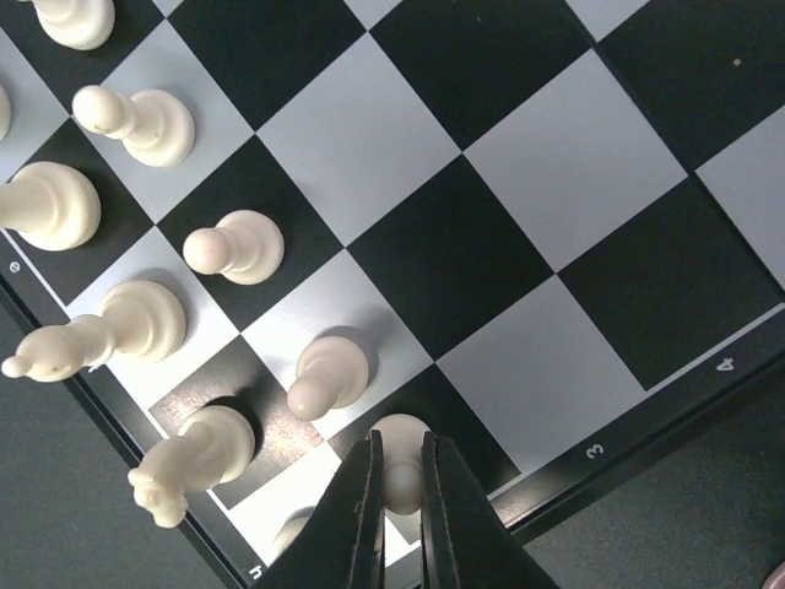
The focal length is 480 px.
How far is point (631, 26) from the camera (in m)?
0.091
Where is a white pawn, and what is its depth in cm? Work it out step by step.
Location: (153, 123)
Edge pixels: (86, 86), (191, 149)
Apparent span = sqrt((191 - 86)^2 + (149 - 86)^2) = 122 px
Actual span: about 2.3 cm
Depth = focal length * actual span / apparent span = 480 * 2.3 / 122 = 9.0 cm
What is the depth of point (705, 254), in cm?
9.5
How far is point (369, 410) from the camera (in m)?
0.108
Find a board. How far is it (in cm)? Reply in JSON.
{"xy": [521, 196], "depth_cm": 9.8}
